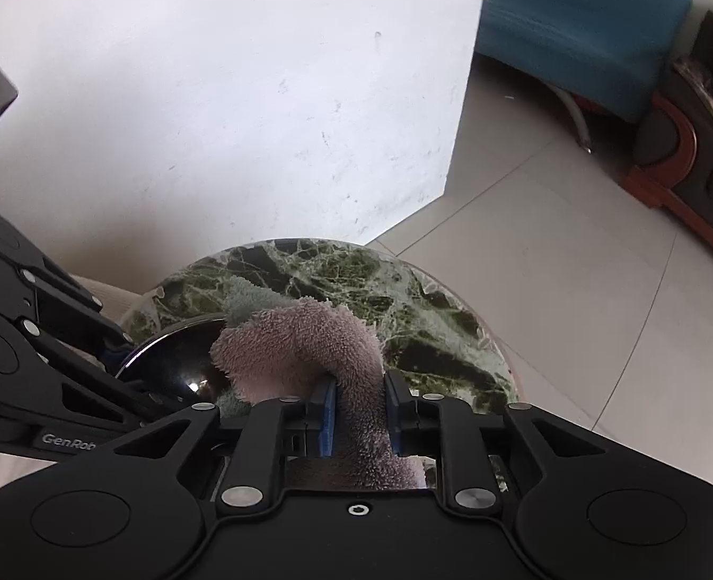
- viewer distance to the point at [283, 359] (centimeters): 14.2
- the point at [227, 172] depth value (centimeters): 53.0
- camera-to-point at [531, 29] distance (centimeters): 119.4
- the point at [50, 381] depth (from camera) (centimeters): 8.5
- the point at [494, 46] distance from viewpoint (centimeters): 134.6
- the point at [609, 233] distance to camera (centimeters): 102.9
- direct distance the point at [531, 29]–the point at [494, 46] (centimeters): 19.0
